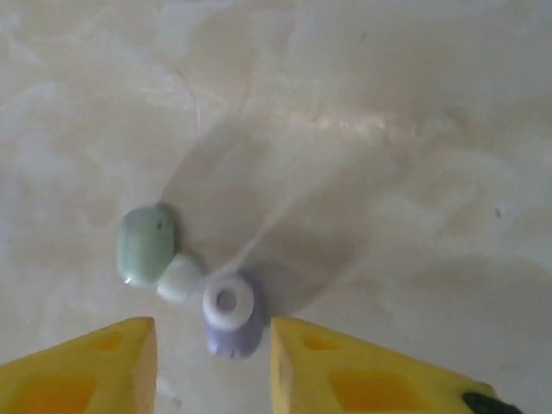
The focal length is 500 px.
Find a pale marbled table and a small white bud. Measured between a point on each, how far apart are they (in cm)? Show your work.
Pale marbled table: pixel (375, 36), depth ≈ 11.5 cm
Small white bud: pixel (180, 279), depth ≈ 13.2 cm
Difference across the image ≈ 7.6 cm
Depth difference = 13.2 - 11.5 = 1.7 cm
Distance = sqrt(difference across the image^2 + depth difference^2) = sqrt(7.6^2 + 1.7^2) = 7.8 cm
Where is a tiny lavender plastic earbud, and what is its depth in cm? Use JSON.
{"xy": [232, 312], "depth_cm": 11.5}
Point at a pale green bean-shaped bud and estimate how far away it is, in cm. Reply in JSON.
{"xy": [144, 244], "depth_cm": 13.1}
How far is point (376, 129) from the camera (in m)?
0.116
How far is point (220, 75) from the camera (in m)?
0.132
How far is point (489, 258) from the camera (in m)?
0.109
